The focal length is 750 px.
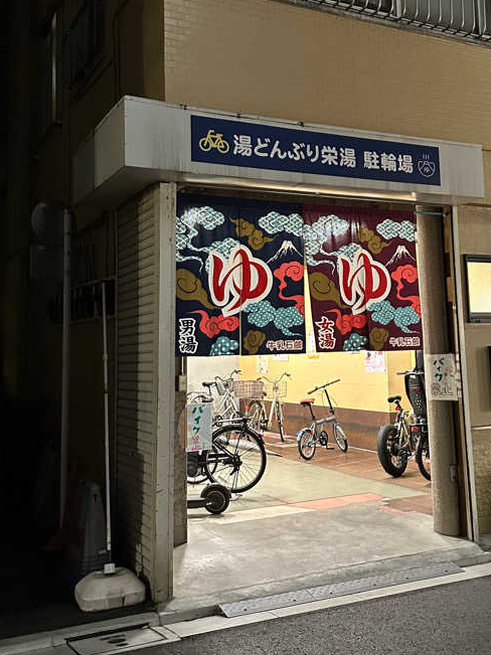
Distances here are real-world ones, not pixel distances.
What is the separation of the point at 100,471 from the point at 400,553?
3.40 meters

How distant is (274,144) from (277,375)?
10339 mm

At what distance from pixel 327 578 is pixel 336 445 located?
8109mm

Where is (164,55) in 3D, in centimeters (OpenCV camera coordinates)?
(-73, -242, 655)

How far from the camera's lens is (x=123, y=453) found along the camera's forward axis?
754 cm

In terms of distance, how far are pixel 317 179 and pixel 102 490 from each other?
3.65 metres

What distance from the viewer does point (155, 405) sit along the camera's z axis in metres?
6.50

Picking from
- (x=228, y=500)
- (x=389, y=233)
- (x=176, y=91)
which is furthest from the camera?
(x=228, y=500)

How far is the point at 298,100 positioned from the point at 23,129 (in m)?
8.71

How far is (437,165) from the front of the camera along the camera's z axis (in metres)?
7.55

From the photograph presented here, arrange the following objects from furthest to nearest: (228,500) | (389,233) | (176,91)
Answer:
(228,500) > (389,233) > (176,91)

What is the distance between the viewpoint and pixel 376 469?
40.8ft

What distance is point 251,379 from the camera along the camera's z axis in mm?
17159

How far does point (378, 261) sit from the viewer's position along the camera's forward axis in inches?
308

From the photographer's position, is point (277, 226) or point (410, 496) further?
point (410, 496)

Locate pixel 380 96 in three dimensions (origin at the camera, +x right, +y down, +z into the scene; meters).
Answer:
(1.41, -2.42, 7.57)

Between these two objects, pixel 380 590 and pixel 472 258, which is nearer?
pixel 380 590

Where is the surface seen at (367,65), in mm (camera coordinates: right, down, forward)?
(1271, -2727, 7536)

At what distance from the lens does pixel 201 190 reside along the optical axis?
698cm

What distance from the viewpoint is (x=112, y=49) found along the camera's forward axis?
825 cm

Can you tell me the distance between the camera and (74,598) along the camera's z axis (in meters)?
6.54

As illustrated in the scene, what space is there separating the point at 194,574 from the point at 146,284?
2.65 m

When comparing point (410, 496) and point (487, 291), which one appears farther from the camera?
point (410, 496)
